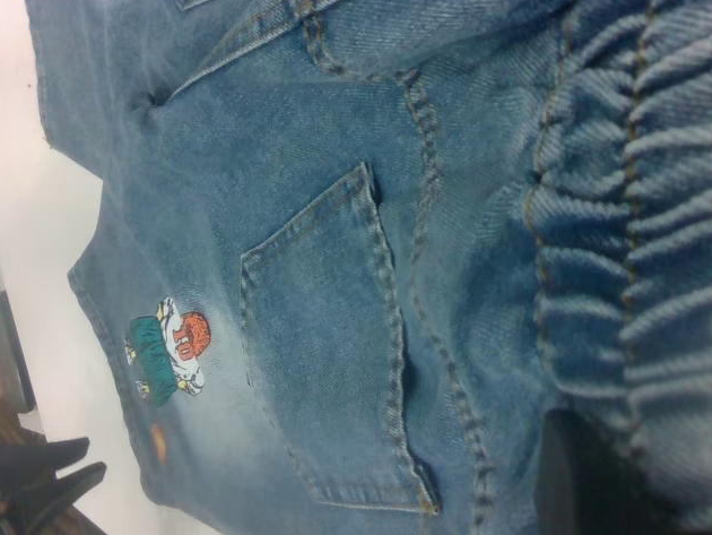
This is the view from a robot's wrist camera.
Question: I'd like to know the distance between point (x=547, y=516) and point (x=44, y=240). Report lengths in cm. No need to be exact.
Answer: 62 cm.

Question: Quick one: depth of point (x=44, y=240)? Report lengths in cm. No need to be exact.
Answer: 65 cm.

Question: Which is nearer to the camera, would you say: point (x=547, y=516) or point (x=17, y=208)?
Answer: Point (x=547, y=516).

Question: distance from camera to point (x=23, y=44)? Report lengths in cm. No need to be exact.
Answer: 54 cm.

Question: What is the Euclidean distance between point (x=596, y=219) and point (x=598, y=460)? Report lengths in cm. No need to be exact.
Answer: 5 cm.

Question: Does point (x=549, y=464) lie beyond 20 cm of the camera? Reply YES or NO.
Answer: NO.

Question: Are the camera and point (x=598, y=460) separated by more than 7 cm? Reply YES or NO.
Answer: YES.

